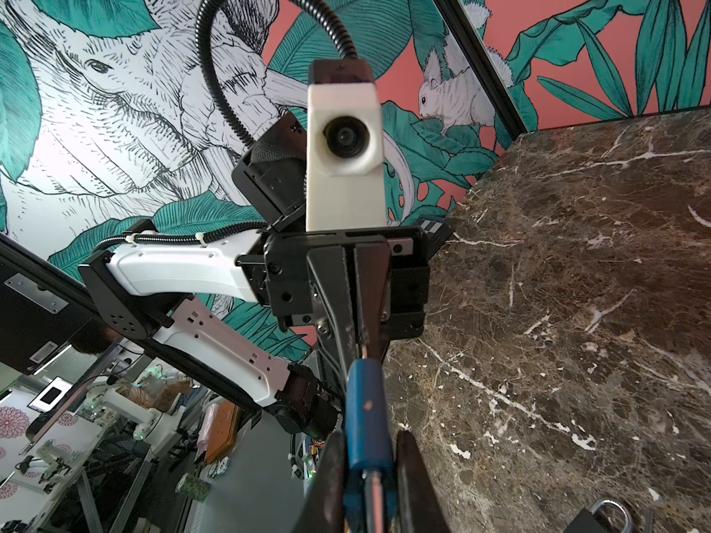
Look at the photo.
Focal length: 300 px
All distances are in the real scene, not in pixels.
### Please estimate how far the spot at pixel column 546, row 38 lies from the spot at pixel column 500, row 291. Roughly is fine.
19 in

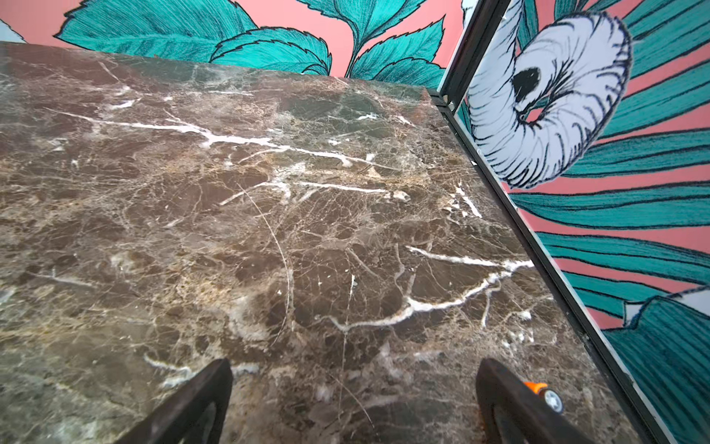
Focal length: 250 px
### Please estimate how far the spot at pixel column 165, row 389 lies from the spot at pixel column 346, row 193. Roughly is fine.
7 in

